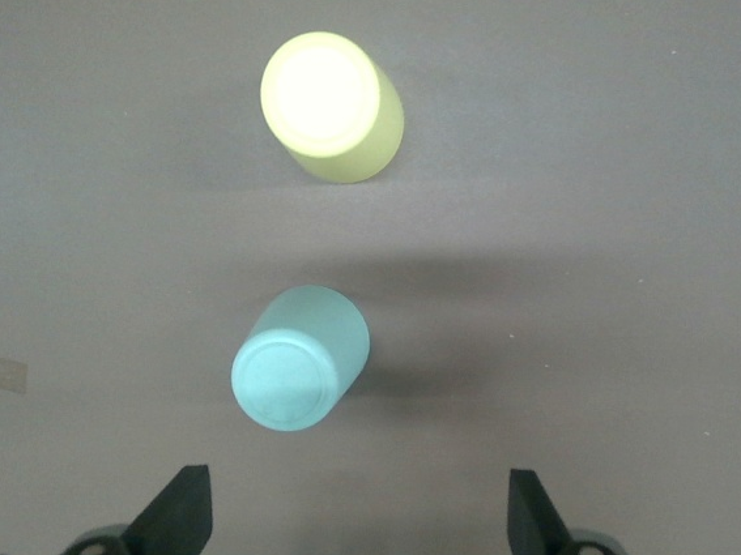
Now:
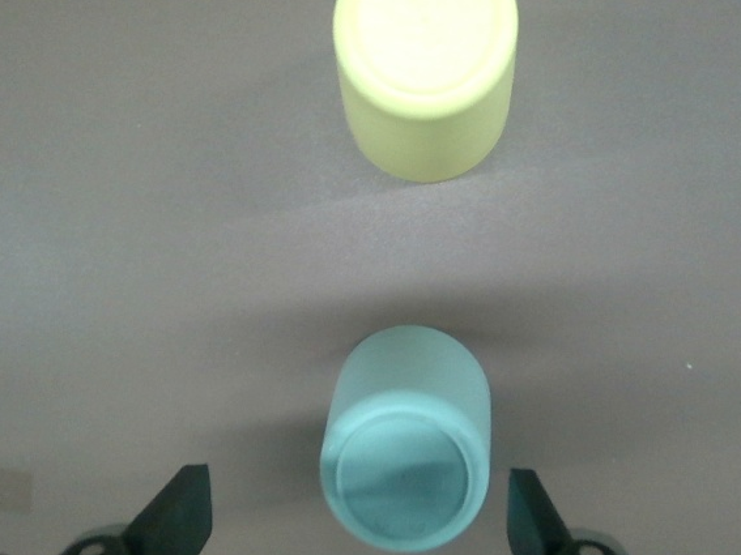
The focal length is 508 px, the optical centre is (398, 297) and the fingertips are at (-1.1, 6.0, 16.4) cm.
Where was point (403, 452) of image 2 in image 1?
[285, 368]
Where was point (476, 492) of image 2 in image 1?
[327, 397]
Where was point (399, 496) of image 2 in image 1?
[279, 395]
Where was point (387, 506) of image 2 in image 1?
[271, 400]
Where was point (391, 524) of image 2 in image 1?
[273, 411]
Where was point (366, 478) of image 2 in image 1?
[259, 381]
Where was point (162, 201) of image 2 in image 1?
[140, 173]
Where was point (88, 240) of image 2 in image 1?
[81, 195]
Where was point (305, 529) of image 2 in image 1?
[229, 415]
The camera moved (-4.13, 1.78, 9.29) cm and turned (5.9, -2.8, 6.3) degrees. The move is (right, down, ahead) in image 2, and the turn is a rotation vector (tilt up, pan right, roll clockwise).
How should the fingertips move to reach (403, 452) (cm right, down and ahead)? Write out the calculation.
Same point in image 1: (285, 368)
Lens distortion: small
With the camera's turn undone = (285, 368) rotated by (-5.9, 2.8, -6.3) degrees = (320, 432)
Shift in x = 320 - 403 = -83 px
Pixels from centre = 320 - 398 = -78 px
Depth = (focal length × move right - pixels from centre × move ahead) / shift = (508 × (-4.13) - (-78) × 9.29) / (-83) = (-2098.04 - (-724.62)) / (-83) = -1373.42 / (-83) = 16.5 cm
Right of the camera = (x - centre x) × depth / focal length = (403 - 398) × 16.5 / 508 = 0.2 cm
Down from the camera = (y - centre y) × depth / focal length = (452 - 297) × 16.5 / 508 = 5.0 cm
Offset = (right, down, depth) - fingertips = (0.2, 5.0, 16.5) - (-1.1, 6.0, 16.4) = (1.3, -1.0, 0.1) cm
If I closed now, would that point be between the fingertips? yes
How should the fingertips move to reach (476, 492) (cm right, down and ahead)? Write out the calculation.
Same point in image 1: (327, 397)
Lens distortion: small
With the camera's turn undone = (327, 397) rotated by (-5.9, 2.8, -6.3) degrees = (365, 458)
Shift in x = 365 - 476 = -111 px
Pixels from centre = 365 - 398 = -33 px
Depth = (focal length × move right - pixels from centre × move ahead) / shift = (508 × (-4.13) - (-33) × 9.29) / (-111) = (-2098.04 - (-306.57)) / (-111) = -1791.47 / (-111) = 16.1 cm
Right of the camera = (x - centre x) × depth / focal length = (476 - 398) × 16.1 / 508 = 2.5 cm
Down from the camera = (y - centre y) × depth / focal length = (492 - 297) × 16.1 / 508 = 6.2 cm
Offset = (right, down, depth) - fingertips = (2.5, 6.2, 16.1) - (-1.1, 6.0, 16.4) = (3.6, 0.2, -0.3) cm
If I closed now, would that point be between the fingertips? maybe
